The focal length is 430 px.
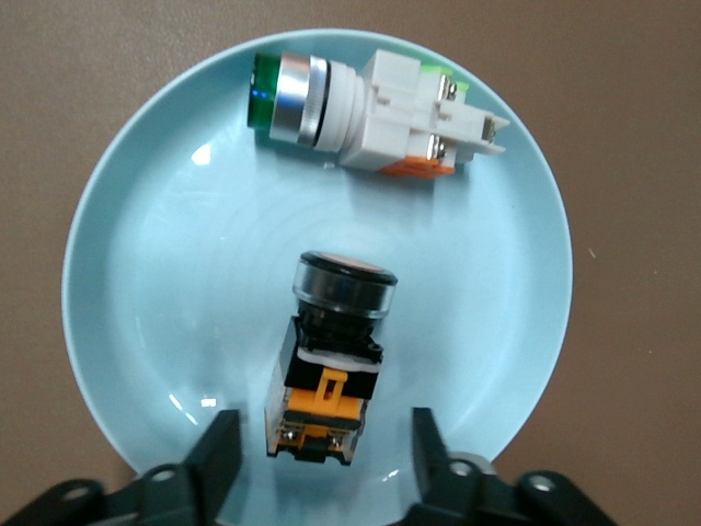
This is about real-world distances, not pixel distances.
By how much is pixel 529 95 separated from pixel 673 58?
77 millimetres

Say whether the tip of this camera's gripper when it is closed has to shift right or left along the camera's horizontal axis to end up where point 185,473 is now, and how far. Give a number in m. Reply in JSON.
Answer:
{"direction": "left", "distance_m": 0.035}

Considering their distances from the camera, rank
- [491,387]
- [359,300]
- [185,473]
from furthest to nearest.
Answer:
1. [491,387]
2. [359,300]
3. [185,473]

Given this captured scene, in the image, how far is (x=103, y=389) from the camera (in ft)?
0.466

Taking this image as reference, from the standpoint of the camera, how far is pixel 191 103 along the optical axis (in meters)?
0.138

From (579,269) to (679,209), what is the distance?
0.063m

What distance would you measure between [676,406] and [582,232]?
0.116 meters

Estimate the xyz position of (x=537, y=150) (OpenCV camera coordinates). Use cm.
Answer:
(6.9, -4.4, 15.9)

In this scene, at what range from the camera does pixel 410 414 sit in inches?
7.13

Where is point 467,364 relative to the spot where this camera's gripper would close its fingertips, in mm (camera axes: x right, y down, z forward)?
(59, -20, 20)

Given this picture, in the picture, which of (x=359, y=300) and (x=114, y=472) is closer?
(x=359, y=300)

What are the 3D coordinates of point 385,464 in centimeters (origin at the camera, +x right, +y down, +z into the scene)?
(1.3, 8.4, 18.0)

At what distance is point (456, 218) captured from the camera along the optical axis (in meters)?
0.174

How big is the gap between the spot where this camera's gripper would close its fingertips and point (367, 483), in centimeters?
3.5

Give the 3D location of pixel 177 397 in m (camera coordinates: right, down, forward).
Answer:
(-0.066, 0.048, 0.158)

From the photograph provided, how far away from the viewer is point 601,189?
0.638ft

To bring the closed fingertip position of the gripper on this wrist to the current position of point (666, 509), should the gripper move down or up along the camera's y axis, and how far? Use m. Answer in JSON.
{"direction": "down", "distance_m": 0.071}

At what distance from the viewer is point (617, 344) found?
0.209 meters

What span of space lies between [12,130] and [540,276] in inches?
7.86

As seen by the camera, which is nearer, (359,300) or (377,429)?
(359,300)

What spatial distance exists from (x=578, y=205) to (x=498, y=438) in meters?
0.110

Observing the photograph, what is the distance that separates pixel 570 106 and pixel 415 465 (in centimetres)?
16.2

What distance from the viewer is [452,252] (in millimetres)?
176

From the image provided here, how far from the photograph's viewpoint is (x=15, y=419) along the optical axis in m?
0.148

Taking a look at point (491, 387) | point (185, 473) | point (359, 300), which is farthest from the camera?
point (491, 387)

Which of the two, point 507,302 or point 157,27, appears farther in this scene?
point 507,302

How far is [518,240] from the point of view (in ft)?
0.588
